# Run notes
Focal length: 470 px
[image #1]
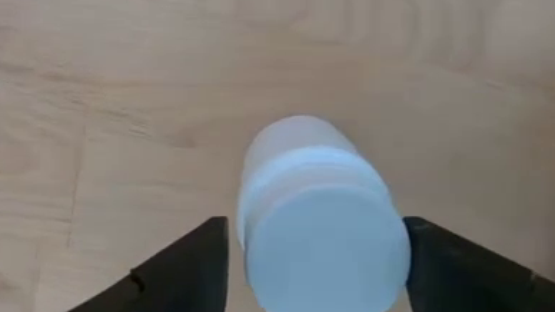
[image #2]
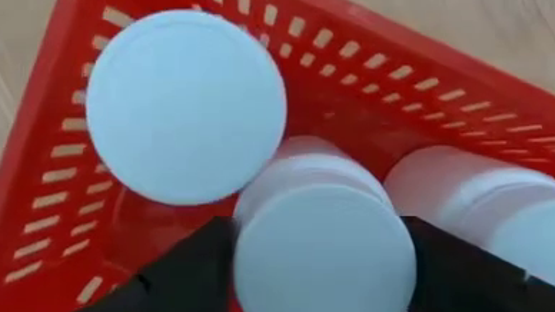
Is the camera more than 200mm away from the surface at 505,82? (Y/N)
N
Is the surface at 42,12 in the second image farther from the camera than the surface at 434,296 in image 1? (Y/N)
Y
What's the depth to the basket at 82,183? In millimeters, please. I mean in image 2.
125
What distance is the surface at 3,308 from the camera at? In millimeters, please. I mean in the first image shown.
173
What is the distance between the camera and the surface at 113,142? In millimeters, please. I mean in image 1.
160
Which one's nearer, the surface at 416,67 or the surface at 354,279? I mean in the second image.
surface at 354,279
